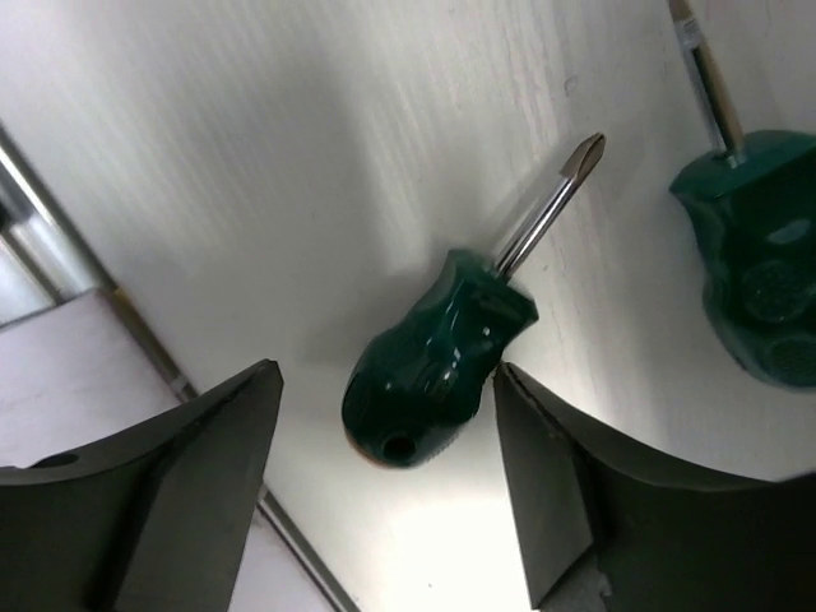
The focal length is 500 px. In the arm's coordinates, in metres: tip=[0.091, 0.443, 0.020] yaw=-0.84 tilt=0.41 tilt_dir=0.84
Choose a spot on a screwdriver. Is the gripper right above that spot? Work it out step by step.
Screwdriver: at (421, 375)
Spot straight below the gripper: (387, 369)
Offset right in the picture ≈ 0.011 m
Offset up in the picture ≈ 0.014 m
Picture right, in the arm's axes = (cos(yaw), sin(yaw)) = (cos(-0.84), sin(-0.84)) = (0.667, -0.745)
Picture up, in the arm's axes = (-sin(yaw), cos(yaw)) = (0.745, 0.667)
Move = offset right · picture right + offset up · picture up = 0.011 · (0.667, -0.745) + 0.014 · (0.745, 0.667) = (0.018, 0.001) m
Goal = tip + move = (0.091, 0.443) + (0.018, 0.001) = (0.109, 0.444) m
Length of the move = √(0.018² + 0.001²) = 0.018 m
Lined up (within 0.02 m)? 0.018 < 0.02, so yes
